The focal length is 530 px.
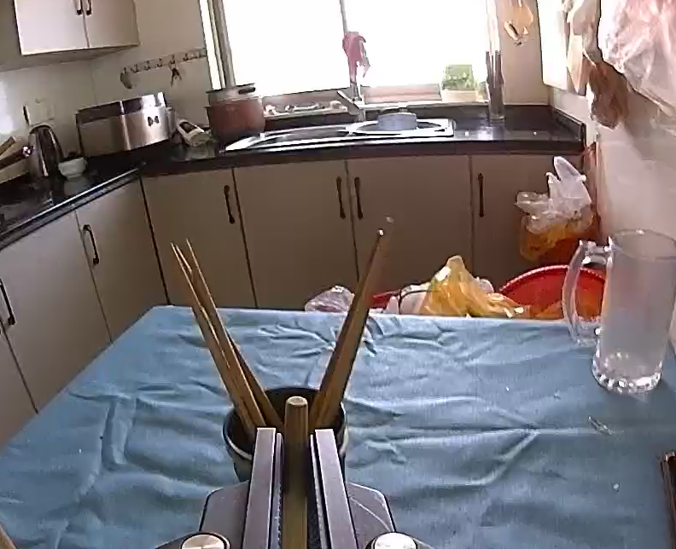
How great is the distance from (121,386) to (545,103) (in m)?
1.77

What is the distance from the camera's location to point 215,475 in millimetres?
422

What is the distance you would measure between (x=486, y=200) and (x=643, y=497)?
122.5cm

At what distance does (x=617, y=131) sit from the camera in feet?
3.40

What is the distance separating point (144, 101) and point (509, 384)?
160.6 centimetres

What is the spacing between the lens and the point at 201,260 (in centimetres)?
179.8

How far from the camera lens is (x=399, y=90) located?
2.04 metres

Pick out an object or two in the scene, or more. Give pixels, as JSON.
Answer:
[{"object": "glass mug", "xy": [632, 311]}]

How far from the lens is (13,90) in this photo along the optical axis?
66.56 inches

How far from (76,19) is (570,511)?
6.808ft

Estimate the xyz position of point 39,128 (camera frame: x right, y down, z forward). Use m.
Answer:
(-1.128, -0.585, 1.726)

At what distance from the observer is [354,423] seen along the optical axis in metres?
0.48

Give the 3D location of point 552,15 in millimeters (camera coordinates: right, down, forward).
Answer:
(696, -825, 1424)

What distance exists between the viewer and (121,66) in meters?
2.11

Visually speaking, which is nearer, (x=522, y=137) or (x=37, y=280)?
(x=37, y=280)

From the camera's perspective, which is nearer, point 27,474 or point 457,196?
point 27,474

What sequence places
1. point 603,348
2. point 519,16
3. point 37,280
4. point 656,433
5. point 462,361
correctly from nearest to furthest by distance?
point 656,433 → point 603,348 → point 462,361 → point 37,280 → point 519,16

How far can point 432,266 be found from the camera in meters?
1.62
